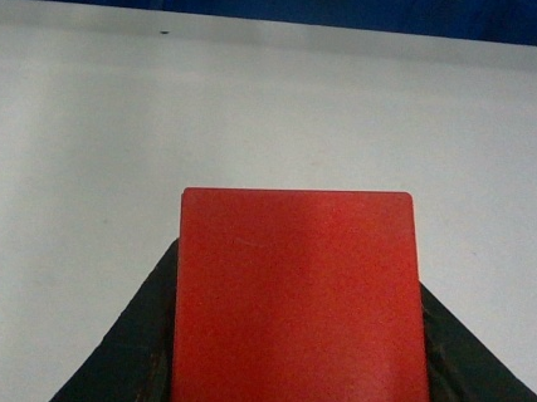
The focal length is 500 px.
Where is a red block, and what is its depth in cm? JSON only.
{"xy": [301, 339], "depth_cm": 7.1}
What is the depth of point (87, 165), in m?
0.34
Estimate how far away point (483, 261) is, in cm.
32.7
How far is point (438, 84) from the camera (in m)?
0.43
